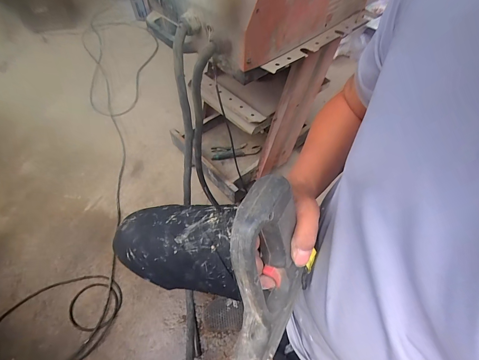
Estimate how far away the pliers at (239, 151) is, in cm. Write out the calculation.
Edge pixels: (211, 154), (261, 148)
Actual size across the view ≈ 23.3 cm
Size in pixels = √((261 - 211)² + (154 - 148)²) = 50 px
Focal length ≈ 270 px
Depth = focal length · actual size / size in pixels = 270 · 23.3 / 50 = 125.8 cm
